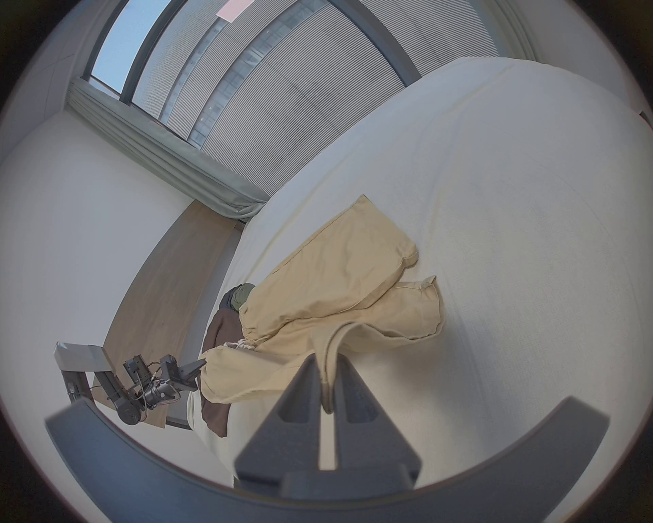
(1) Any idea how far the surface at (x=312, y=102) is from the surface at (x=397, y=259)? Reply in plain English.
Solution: It comes to 125.8 cm.
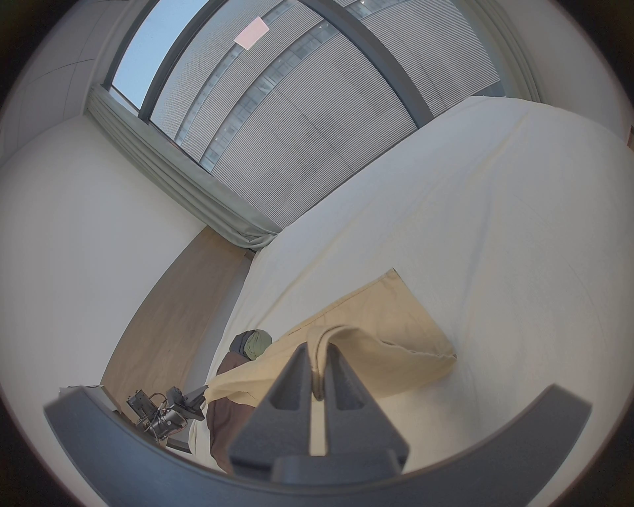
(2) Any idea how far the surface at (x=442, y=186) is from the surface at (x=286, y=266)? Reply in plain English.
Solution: It comes to 68.9 cm.
